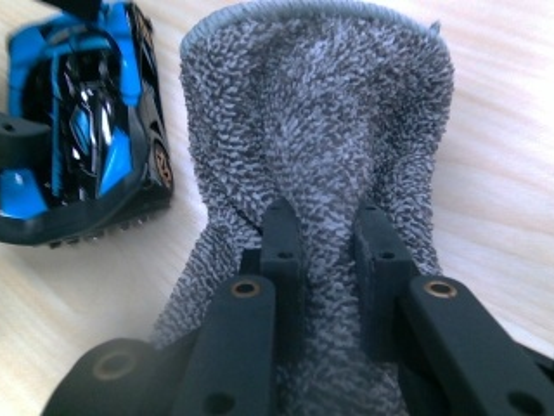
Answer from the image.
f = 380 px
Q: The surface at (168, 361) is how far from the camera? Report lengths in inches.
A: approx. 2.5in
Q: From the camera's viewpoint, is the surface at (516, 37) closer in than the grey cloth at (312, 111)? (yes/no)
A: no
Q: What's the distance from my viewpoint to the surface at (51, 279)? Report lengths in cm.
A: approx. 15.8cm
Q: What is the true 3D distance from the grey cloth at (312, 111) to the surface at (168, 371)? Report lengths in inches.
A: approx. 2.7in
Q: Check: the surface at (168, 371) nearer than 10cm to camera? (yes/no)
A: yes
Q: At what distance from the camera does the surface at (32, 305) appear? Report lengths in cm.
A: approx. 15.4cm
